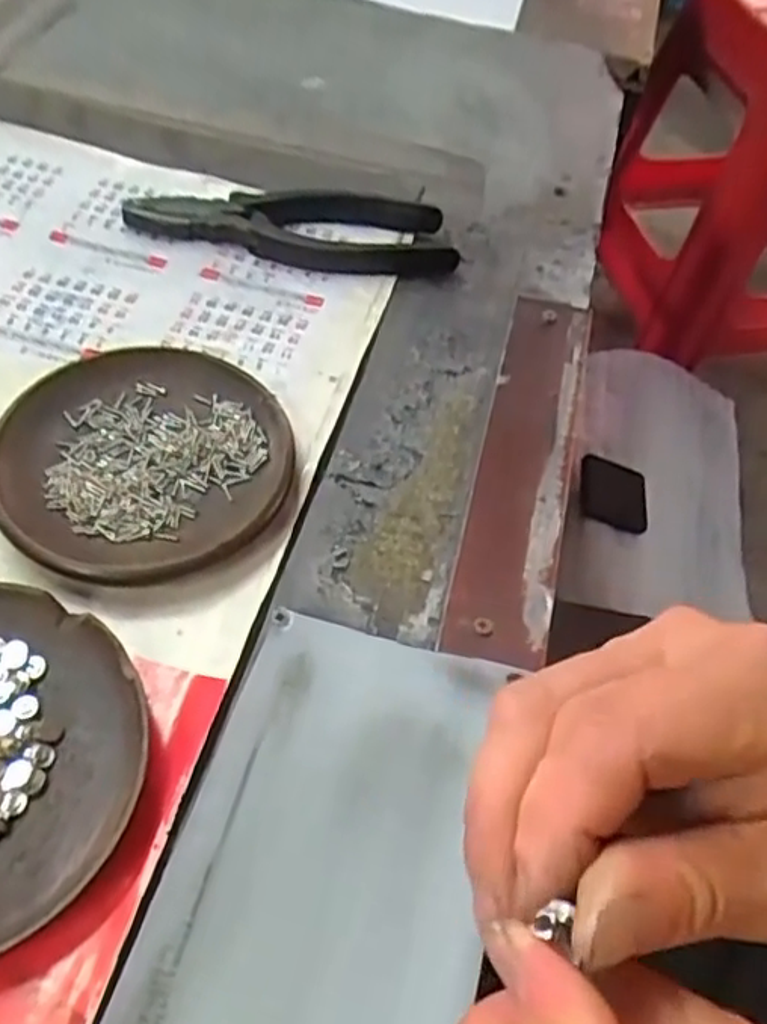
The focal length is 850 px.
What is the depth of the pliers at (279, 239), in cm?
43.1
